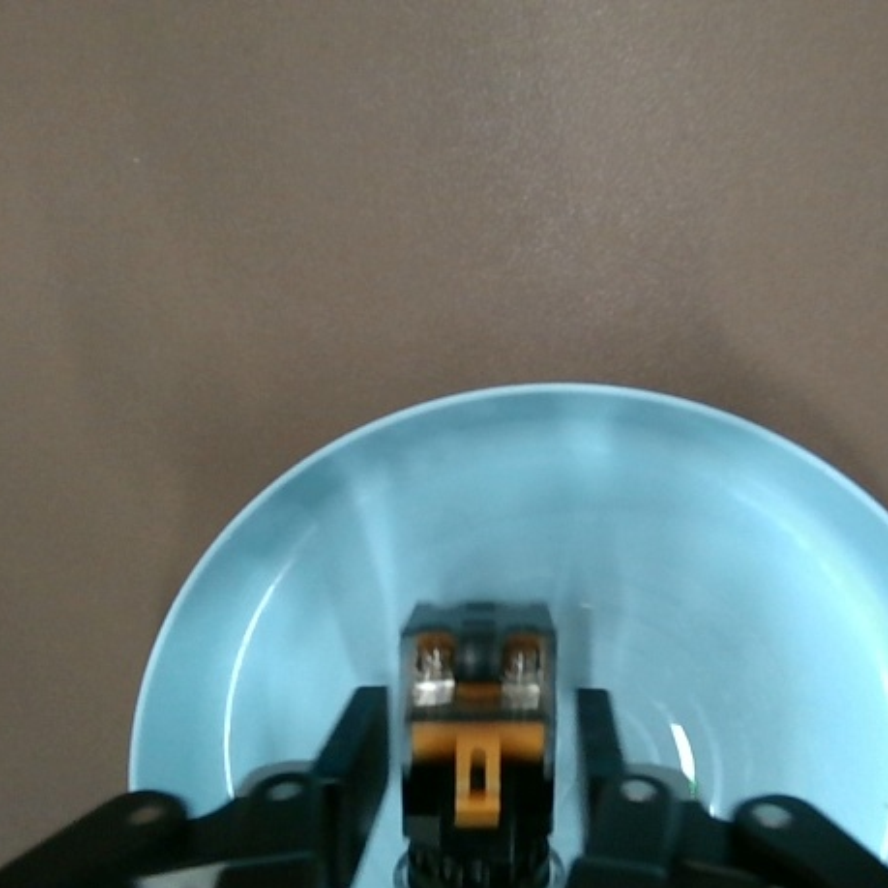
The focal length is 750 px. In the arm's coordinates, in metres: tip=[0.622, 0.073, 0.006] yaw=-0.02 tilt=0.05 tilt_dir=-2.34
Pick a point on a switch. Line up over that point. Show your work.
Switch: at (480, 743)
Going straight down, the gripper lands at: (479, 756)
Offset right in the image ~ 0.005 m
Offset up in the image ~ 0.020 m
Image right, in the arm's axes = (cos(yaw), sin(yaw)) = (cos(-0.02), sin(-0.02)) = (1.000, -0.020)
Image up, in the arm's axes = (-sin(yaw), cos(yaw)) = (0.020, 1.000)
Move = offset right * image right + offset up * image up = 0.005 * (1.000, -0.020) + 0.020 * (0.020, 1.000) = (0.005, 0.020) m
New position = tip + move = (0.622, 0.073) + (0.005, 0.020) = (0.627, 0.093) m
Distance to move = sqrt(0.005**2 + 0.020**2) = 0.021 m
Lined up before moving (within 0.02 m)? 0.021 >= 0.02, so no
